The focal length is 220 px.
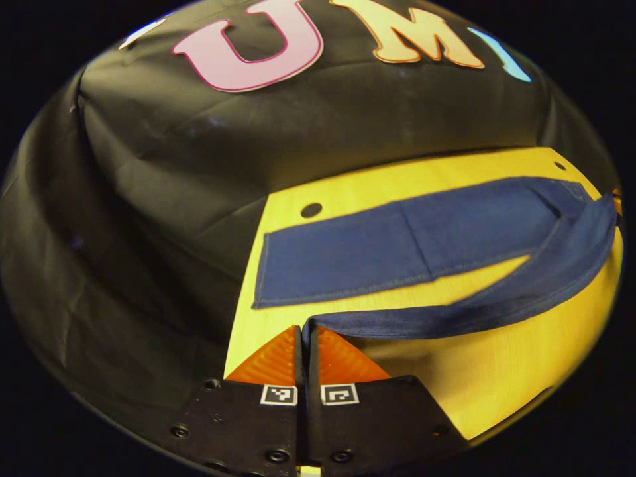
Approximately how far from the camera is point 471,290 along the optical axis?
0.248 m

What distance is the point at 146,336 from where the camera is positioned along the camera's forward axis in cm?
34.7

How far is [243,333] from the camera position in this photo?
32.4 cm

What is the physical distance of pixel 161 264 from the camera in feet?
1.800

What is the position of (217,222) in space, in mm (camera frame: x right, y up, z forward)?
(-320, 58, 623)

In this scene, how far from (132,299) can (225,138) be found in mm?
531

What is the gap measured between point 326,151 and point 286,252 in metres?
0.299

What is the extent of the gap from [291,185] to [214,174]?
22.3cm

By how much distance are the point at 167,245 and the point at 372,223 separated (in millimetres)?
644

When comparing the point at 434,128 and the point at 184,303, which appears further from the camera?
the point at 184,303

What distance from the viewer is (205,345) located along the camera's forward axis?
53.5 centimetres

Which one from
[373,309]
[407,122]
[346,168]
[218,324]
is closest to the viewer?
[373,309]

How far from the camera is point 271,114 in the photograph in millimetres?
396

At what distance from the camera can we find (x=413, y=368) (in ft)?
0.658

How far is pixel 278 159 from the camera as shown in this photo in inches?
19.85

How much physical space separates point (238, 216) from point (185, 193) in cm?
19.1

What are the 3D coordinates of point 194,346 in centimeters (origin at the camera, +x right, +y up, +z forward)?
(-37.6, -37.7, 49.0)

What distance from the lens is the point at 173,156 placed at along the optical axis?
44.3 cm

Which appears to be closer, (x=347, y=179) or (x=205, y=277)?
(x=347, y=179)

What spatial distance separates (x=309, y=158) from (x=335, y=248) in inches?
11.19

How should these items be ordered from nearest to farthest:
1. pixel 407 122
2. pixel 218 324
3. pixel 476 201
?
pixel 476 201, pixel 407 122, pixel 218 324

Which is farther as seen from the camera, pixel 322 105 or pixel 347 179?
pixel 347 179

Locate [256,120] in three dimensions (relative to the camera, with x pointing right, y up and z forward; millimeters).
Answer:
(-137, 309, 405)
